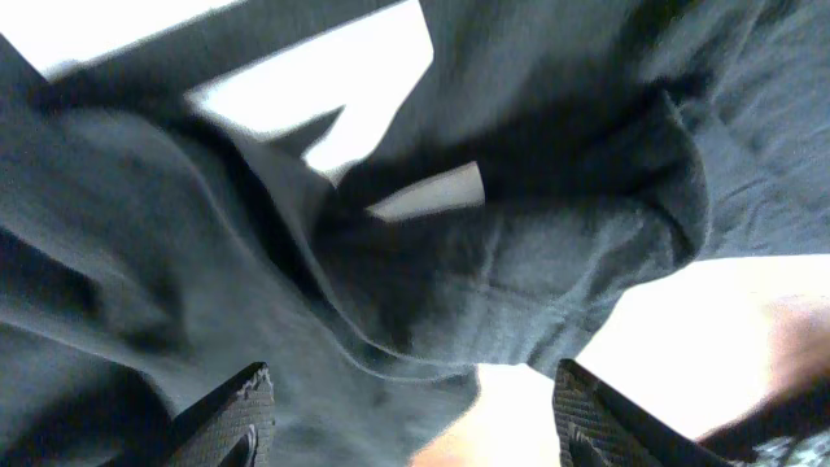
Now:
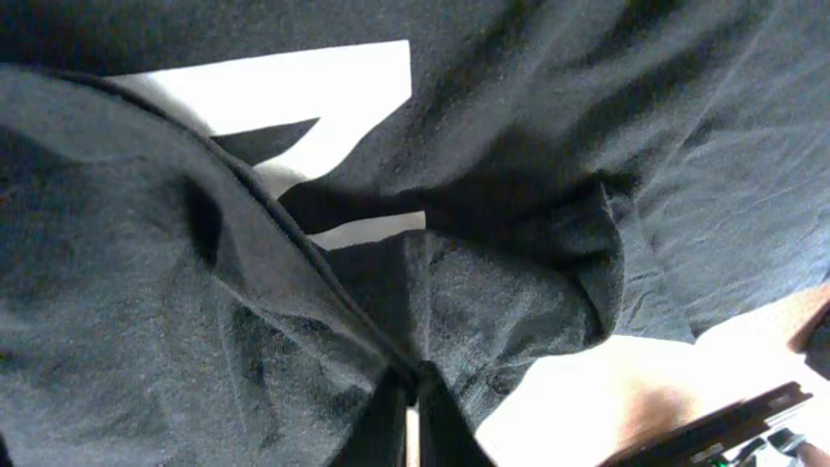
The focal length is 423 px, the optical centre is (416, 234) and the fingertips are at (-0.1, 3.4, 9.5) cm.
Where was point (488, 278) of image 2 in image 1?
[562, 230]
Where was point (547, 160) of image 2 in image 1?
[594, 81]
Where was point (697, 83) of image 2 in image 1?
out of view
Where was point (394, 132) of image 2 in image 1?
[427, 94]
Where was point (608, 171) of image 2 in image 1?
[670, 76]
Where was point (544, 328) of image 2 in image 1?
[627, 259]
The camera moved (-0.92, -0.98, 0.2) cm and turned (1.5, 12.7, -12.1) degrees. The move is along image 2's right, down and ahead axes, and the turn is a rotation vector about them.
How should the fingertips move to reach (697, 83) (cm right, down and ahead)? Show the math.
Match in image 1: out of view, so can't triangulate
Estimated depth ≈ 13.6 cm
Right of the camera ≈ 9.2 cm
Down from the camera ≈ -4.9 cm
Offset = (right, down, depth) − fingertips = (9.2, -4.9, 13.6) − (-0.1, 3.4, 9.5) = (9.3, -8.3, 4.1) cm
Would the fingertips close on that exact spot? no
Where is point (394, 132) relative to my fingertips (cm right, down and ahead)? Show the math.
Match in image 1: (427, 94)
Lens distortion: small
Corrected for the turn = (427, 94) rotated by (-1.5, -12.7, 12.1) degrees = (362, 100)
Disparity in x = 362 − 394 = -32 px
Pixels from centre = 362 − 416 = -54 px
Depth = (focal length × move right − pixels from centre × move ahead) ÷ disparity = (423 × (-0.92) − (-54) × 0.2) ÷ (-32) = (-389.16 − (-10.8)) ÷ (-32) = -378.36 ÷ (-32) = 11.8 cm
Right of the camera = (x − centre x) × depth ÷ focal length = (394 − 416) × 11.8 ÷ 423 = -0.6 cm
Down from the camera = (y − centre y) × depth ÷ focal length = (132 − 234) × 11.8 ÷ 423 = -2.8 cm
Offset = (right, down, depth) − fingertips = (-0.6, -2.8, 11.8) − (-0.1, 3.4, 9.5) = (-0.5, -6.2, 2.3) cm
Would the fingertips close on that exact spot? no
